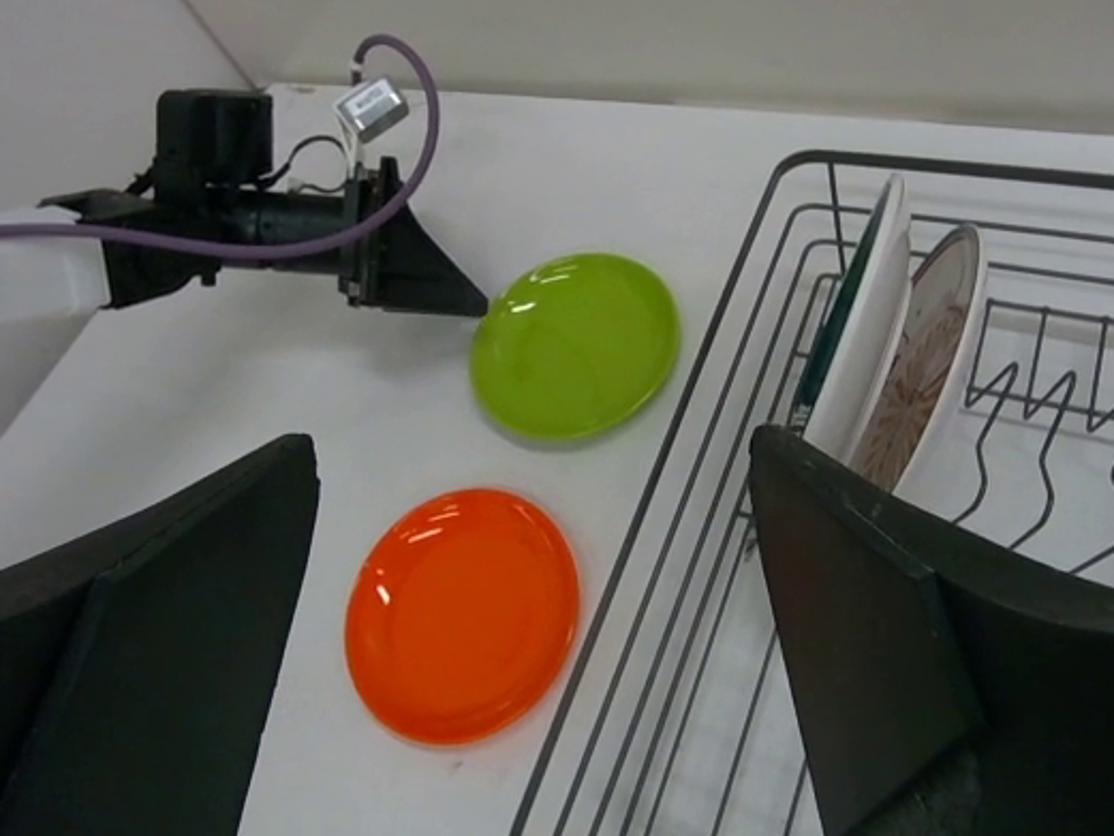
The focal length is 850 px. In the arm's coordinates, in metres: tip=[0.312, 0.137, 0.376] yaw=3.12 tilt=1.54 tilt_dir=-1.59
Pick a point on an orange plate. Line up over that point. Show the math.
Orange plate: at (462, 614)
Spot straight below the gripper: (770, 795)
Error right in the picture ≈ -0.167 m
Error up in the picture ≈ 0.108 m
Picture right, in the arm's axes = (cos(yaw), sin(yaw)) = (cos(3.12), sin(3.12)) = (-1.000, 0.022)
Picture up, in the arm's axes = (-sin(yaw), cos(yaw)) = (-0.022, -1.000)
Move = error right · picture right + error up · picture up = -0.167 · (-1.000, 0.022) + 0.108 · (-0.022, -1.000) = (0.165, -0.112) m
New position = tip + move = (0.312, 0.137) + (0.165, -0.112) = (0.477, 0.025) m
Distance to move = √(0.165² + (-0.112)²) = 0.199 m
Lined up before the move (within 0.02 m)? 0.199 ≥ 0.02, so no
